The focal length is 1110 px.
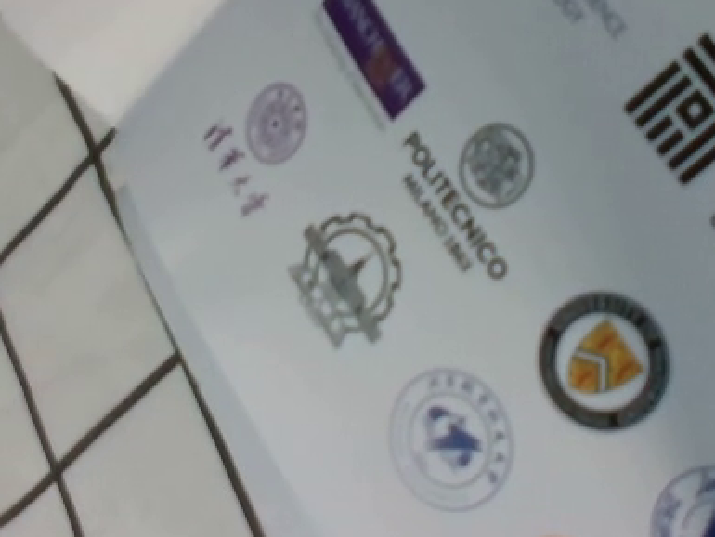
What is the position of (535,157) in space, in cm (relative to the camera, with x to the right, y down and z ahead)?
(2.6, -1.6, 16.6)

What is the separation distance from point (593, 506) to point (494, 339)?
0.093ft

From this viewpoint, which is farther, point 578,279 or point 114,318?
point 114,318

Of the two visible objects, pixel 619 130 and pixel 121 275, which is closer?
pixel 619 130

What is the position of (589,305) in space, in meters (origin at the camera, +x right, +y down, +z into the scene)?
(0.033, 0.005, 0.159)

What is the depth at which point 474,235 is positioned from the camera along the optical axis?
0.558 feet

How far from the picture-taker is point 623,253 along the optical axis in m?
0.157

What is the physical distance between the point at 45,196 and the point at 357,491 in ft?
0.337

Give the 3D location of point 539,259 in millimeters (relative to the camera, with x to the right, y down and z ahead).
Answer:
(27, -1, 164)

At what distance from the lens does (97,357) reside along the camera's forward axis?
227 millimetres

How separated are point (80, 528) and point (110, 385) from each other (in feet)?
0.101

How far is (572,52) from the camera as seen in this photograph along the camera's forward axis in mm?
164

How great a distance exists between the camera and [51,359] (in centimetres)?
23.5

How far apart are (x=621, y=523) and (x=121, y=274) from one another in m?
0.115

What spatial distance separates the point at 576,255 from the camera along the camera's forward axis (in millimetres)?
161

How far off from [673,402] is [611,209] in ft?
0.093

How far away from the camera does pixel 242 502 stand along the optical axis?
202 mm

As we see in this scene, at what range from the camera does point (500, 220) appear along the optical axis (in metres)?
0.168

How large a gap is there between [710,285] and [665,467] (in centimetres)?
2.5

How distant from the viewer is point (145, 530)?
0.703 feet
